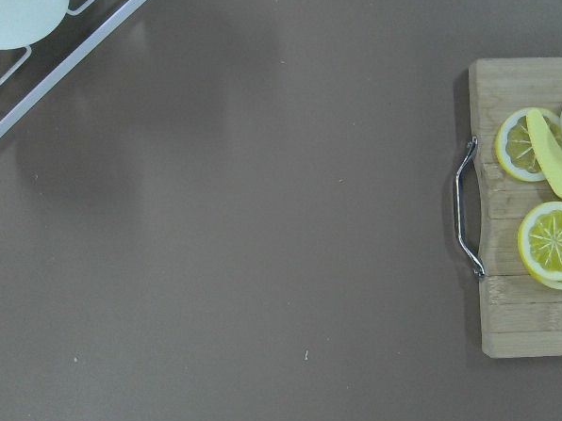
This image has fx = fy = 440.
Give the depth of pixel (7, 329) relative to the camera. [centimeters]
36.1 centimeters
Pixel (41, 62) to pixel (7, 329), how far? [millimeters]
223 millimeters
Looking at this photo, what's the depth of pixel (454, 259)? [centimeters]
36.0 centimeters
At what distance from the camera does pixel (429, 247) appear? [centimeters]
36.1 centimeters
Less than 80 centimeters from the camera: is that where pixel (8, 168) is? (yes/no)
yes
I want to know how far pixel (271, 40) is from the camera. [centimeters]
36.8 centimeters
